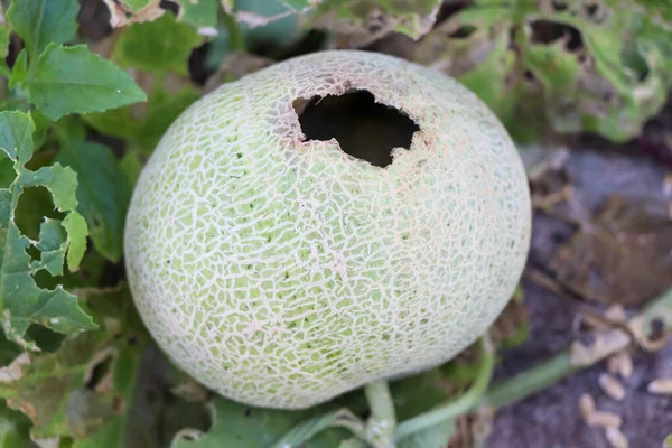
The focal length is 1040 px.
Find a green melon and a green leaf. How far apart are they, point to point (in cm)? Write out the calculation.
Green melon: at (326, 230), depth ≈ 34.9 cm
Green leaf: at (99, 193), depth ≈ 41.6 cm
Gap across the image ≈ 9.3 cm
Depth gap = 41.6 − 34.9 = 6.7 cm
Distance = √(gap across the image² + depth gap²) = √(9.3² + 6.7²) = 11.5 cm
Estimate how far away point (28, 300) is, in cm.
37.3
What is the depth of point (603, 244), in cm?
51.6
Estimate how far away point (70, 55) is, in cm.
37.3
